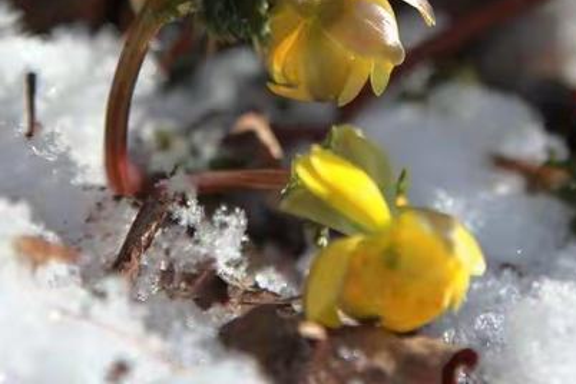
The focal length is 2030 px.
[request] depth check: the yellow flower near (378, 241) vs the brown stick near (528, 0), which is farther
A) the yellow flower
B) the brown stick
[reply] B) the brown stick
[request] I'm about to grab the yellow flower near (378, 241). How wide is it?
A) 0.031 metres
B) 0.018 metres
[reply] A) 0.031 metres
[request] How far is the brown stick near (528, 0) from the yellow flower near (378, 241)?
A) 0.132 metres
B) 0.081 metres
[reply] A) 0.132 metres
